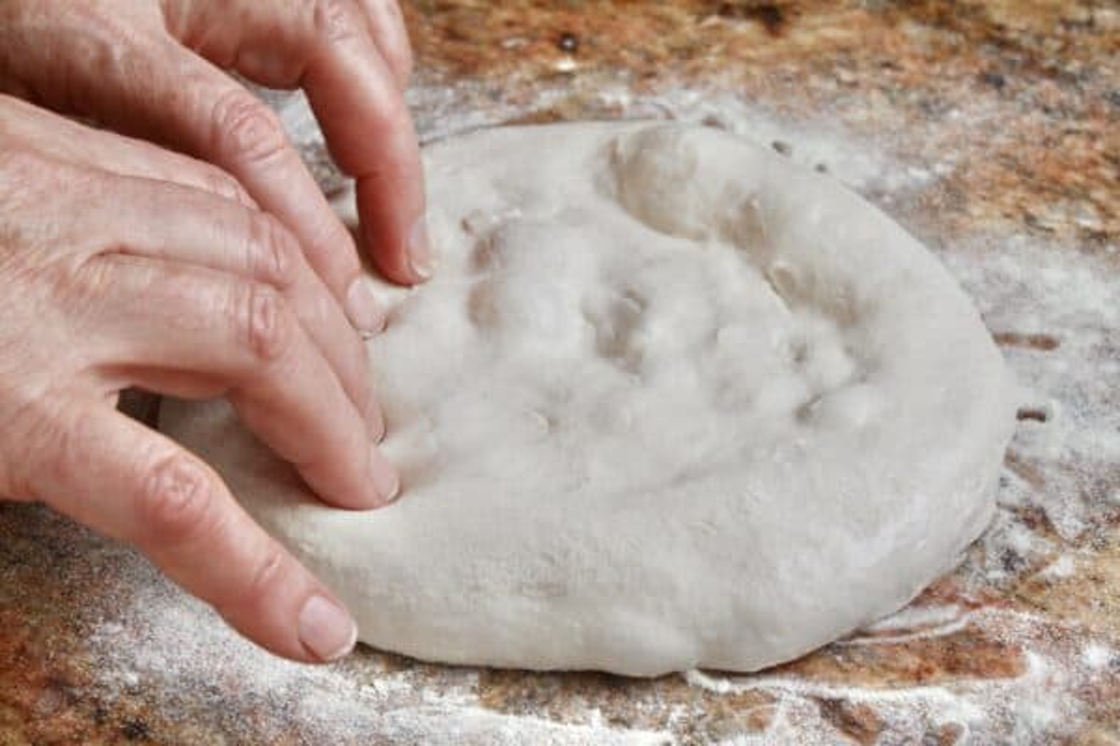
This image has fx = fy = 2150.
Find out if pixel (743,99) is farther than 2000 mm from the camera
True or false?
false
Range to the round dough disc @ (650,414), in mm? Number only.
562
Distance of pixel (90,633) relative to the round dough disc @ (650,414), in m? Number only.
0.153
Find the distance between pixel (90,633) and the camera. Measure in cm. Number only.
54.0
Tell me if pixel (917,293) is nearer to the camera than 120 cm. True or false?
true
